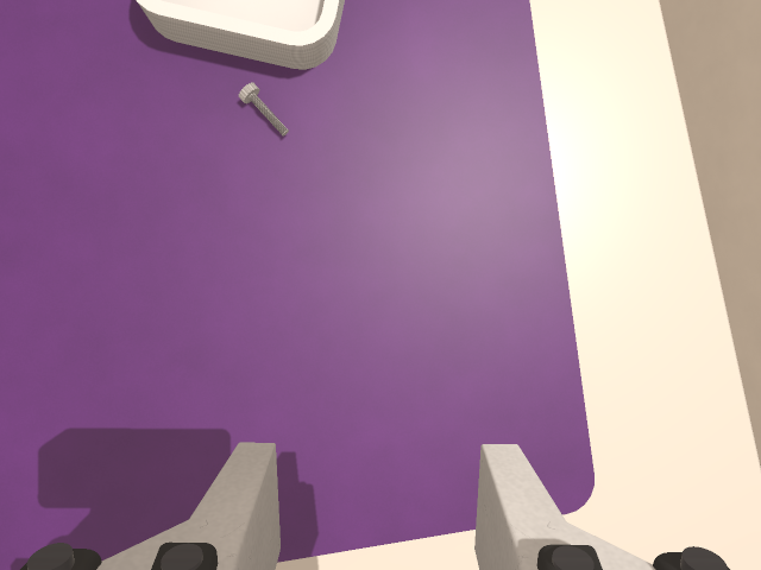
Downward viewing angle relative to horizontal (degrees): 85
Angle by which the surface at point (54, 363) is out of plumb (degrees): 90
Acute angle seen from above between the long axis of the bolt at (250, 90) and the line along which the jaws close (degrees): 47
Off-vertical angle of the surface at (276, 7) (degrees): 90
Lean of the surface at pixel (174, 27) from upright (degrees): 0
